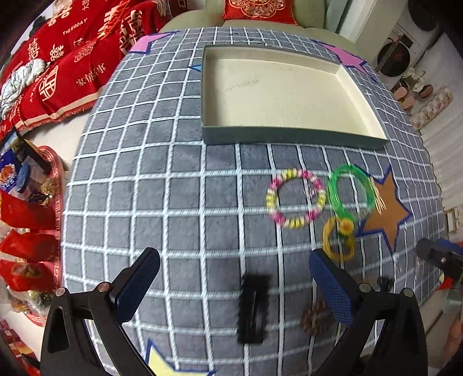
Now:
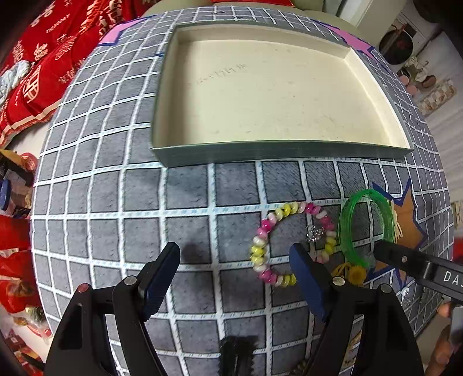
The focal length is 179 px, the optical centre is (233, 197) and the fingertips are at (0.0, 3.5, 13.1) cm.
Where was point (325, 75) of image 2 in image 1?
[318, 88]
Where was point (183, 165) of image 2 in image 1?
[218, 143]
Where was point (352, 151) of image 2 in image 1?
[336, 139]
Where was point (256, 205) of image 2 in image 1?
[268, 169]
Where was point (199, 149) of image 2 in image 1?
[234, 130]
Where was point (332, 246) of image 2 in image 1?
[324, 201]
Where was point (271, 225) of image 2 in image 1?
[279, 183]
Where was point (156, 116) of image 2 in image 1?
[202, 107]
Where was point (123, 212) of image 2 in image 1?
[171, 172]
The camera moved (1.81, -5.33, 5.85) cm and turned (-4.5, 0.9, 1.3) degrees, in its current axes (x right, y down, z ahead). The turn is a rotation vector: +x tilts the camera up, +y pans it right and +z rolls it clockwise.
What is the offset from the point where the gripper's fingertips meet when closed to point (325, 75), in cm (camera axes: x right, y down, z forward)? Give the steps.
In image 1: (318, 88)
Lens distortion: too large to triangulate
Estimated depth ≈ 17.9 cm
Right of the camera ≈ 12.6 cm
Down from the camera ≈ -16.8 cm
From the fingertips = (right, down, depth) - fingertips = (12.6, -16.8, 17.9) - (0.0, 3.5, 13.1) = (12.6, -20.3, 4.8) cm
Between the fingers? no
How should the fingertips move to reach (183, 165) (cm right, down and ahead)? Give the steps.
In image 1: (218, 143)
Lens distortion: small
With the camera's turn undone = (218, 143) rotated by (4.5, -0.9, -1.3) degrees = (213, 128)
Disparity in y = 128 - 165 = -37 px
Pixels from centre = 128 - 197 = -69 px
Depth = (focal length × move down - pixels from centre × move ahead) / disparity = (179 × (-5.33) - (-69) × 5.85) / (-37) = (-954.07 - (-403.65)) / (-37) = -550.42 / (-37) = 14.9 cm
Right of the camera ≈ -4.3 cm
Down from the camera ≈ -2.8 cm
From the fingertips = (right, down, depth) - fingertips = (-4.3, -2.8, 14.9) - (0.0, 3.5, 13.1) = (-4.3, -6.3, 1.8) cm
Between the fingers? no
